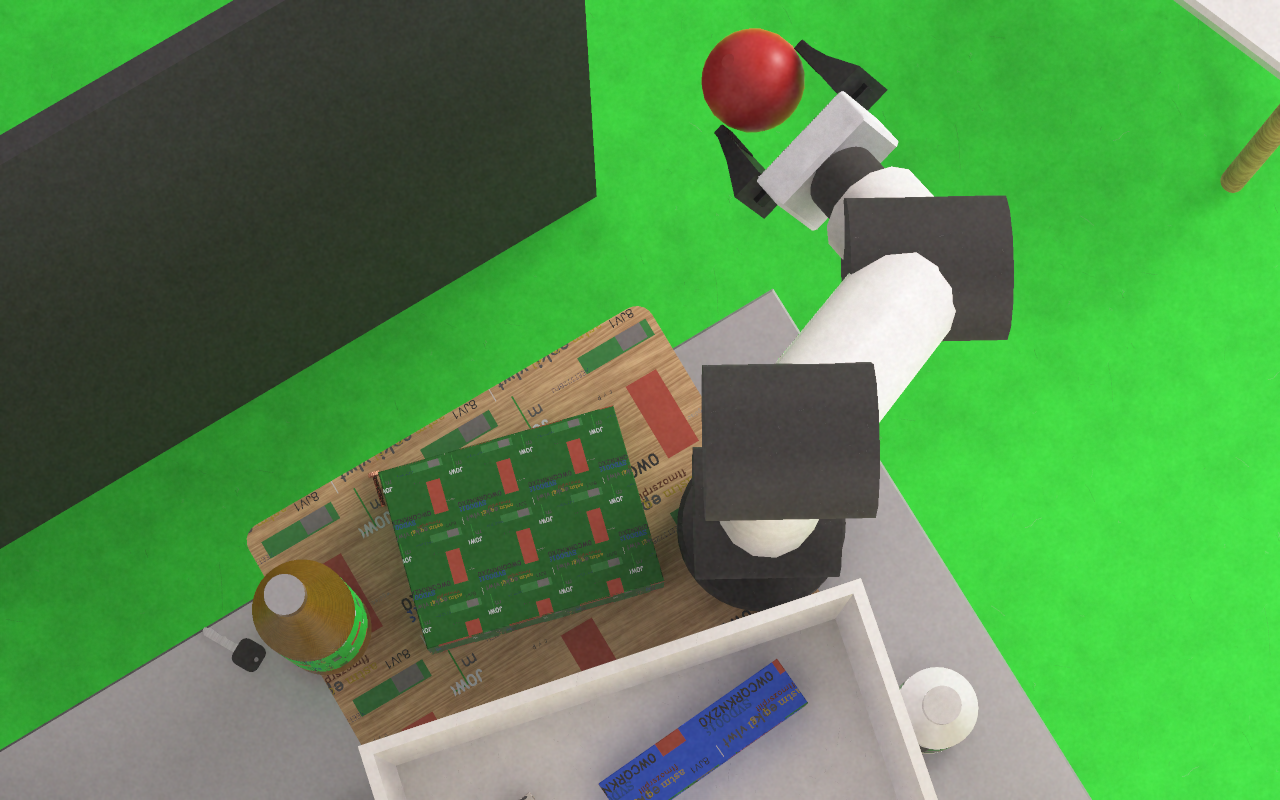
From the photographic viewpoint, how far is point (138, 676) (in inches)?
99.86

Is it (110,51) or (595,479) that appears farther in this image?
(110,51)

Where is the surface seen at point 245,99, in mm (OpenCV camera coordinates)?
(-316, -241, 2461)

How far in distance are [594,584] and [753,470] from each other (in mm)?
493

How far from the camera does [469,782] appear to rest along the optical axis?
99.19 inches

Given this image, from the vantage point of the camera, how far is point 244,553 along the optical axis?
3.462m

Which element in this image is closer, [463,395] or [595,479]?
[595,479]

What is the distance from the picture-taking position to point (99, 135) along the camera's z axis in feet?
7.675

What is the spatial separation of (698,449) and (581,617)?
0.680ft

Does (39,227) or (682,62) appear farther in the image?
(682,62)

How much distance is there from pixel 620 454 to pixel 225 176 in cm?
42.9

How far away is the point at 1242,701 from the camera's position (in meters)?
3.436

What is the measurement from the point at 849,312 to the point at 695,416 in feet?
1.567

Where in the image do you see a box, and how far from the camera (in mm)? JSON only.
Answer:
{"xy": [521, 530], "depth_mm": 2495}

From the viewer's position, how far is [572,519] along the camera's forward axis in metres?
2.496

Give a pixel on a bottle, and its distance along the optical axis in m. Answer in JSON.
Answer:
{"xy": [311, 617], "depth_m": 2.309}

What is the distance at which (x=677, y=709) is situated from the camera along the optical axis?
2529 millimetres

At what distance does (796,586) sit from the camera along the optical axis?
2.513 meters

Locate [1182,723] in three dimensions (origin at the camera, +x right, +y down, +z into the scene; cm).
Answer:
(60.6, 36.1, 343.2)
